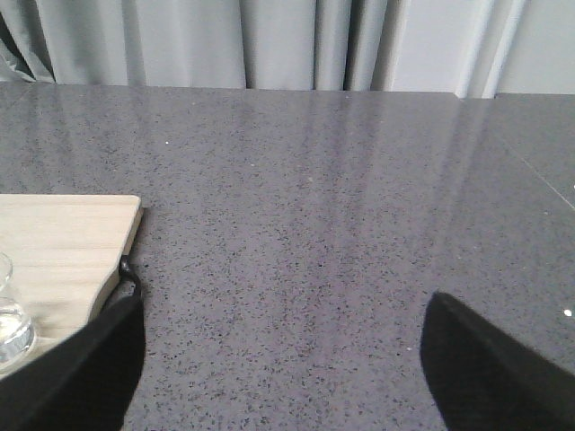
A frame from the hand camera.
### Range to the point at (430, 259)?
40.3 cm

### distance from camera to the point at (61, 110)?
61.2 cm

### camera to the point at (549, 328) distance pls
34.6 cm

